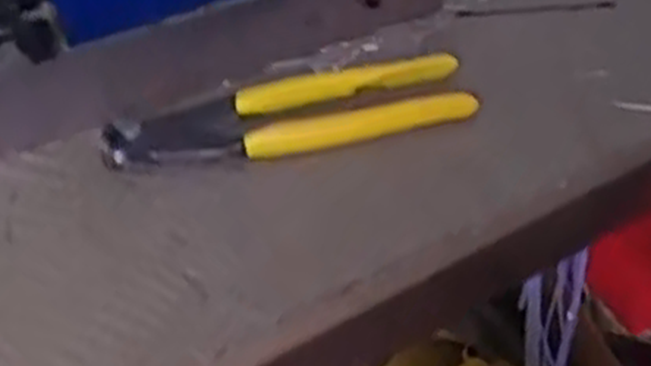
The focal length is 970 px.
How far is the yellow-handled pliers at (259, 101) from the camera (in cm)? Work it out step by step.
Opposite edges: (104, 164), (465, 91)
Actual span across the line of sight: about 17.2 cm
Apparent span = sqrt((465 - 104)^2 + (164 - 91)^2) = 368 px
Distance from the camera = focal length * actual span / apparent span = 970 * 17.2 / 368 = 45.3 cm
